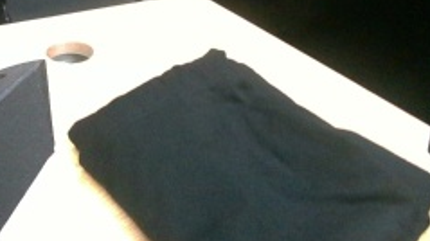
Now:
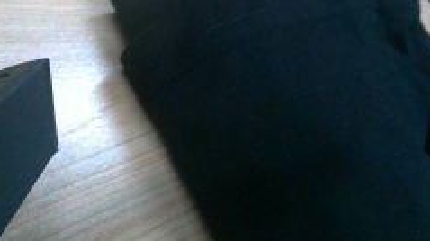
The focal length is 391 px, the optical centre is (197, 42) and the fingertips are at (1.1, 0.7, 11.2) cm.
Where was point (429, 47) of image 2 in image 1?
[259, 94]
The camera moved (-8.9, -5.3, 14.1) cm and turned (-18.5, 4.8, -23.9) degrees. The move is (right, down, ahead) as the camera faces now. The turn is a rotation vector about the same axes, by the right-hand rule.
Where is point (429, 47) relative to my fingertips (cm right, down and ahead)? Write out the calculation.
Same point in image 1: (259, 94)
Lens distortion: small
With the camera's turn undone = (259, 94) rotated by (18.5, -4.8, 23.9) degrees = (226, -16)
Parallax in x = 226 - 429 = -203 px
Pixels from centre = 226 - 197 = 29 px
Depth = (focal length * move right - pixels from centre * move ahead) / parallax = (391 * (-8.9) - 29 * 14.1) / (-203) = (-3479.9 - 408.9) / (-203) = -3888.8 / (-203) = 19.2 cm
Right of the camera = (x - centre x) * depth / focal length = (429 - 197) * 19.2 / 391 = 11.4 cm
Down from the camera = (y - centre y) * depth / focal length = (47 - 42) * 19.2 / 391 = 0.2 cm
From the fingertips = (right, down, depth) - fingertips = (11.4, 0.2, 19.2) - (1.1, 0.7, 11.2) = (10.3, -0.5, 8.0) cm
Between the fingers? no
